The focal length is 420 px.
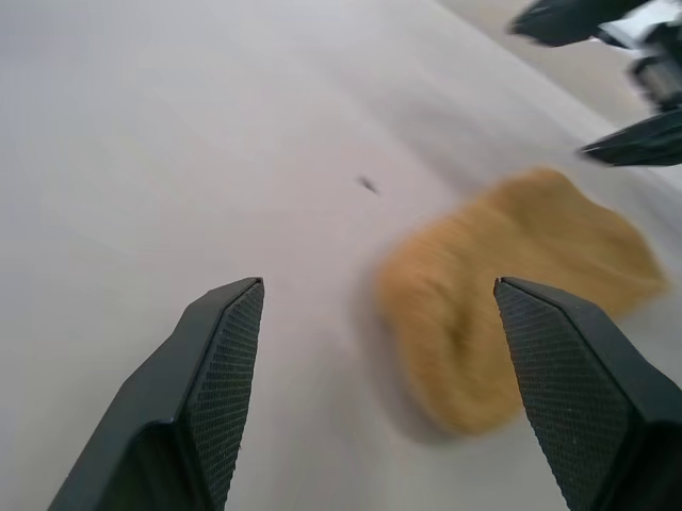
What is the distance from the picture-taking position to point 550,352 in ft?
0.254

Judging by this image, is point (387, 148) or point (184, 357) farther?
point (387, 148)

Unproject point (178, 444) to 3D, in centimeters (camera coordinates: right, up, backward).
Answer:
(-2.3, -2.6, -5.9)

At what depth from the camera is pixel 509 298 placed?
9.9cm

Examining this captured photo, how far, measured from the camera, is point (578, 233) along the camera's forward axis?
201 mm

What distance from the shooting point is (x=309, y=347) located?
12.2 centimetres

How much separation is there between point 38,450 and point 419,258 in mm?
119

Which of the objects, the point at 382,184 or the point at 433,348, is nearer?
the point at 433,348

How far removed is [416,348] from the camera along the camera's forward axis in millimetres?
130

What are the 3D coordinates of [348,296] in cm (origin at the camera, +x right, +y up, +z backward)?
(0.2, -1.3, -14.0)

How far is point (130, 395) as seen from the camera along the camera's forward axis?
6.1 cm

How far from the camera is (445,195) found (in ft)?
0.662

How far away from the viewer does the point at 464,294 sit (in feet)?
0.488

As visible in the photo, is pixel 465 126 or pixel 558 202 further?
pixel 465 126

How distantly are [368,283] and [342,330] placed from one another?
2.2 centimetres

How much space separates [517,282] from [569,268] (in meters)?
0.112

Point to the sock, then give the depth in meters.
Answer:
(469, 287), 0.152 meters
